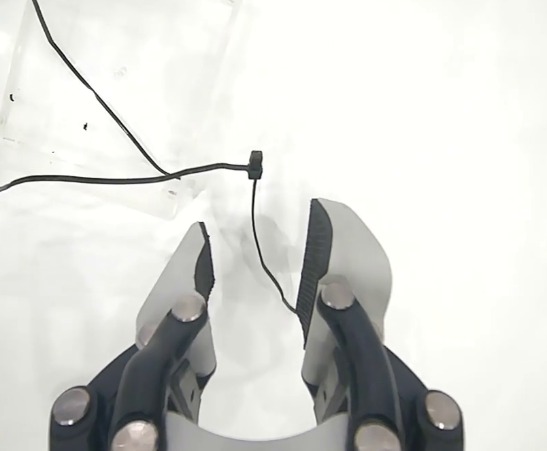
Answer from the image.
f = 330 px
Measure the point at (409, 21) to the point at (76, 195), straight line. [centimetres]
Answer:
about 16.9 centimetres
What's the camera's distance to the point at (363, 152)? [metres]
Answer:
about 0.153 metres
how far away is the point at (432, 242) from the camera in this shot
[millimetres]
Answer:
about 165 millimetres
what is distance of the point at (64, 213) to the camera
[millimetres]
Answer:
about 147 millimetres
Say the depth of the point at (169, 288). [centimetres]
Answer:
about 9.4 centimetres
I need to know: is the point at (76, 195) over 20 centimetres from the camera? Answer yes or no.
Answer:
no
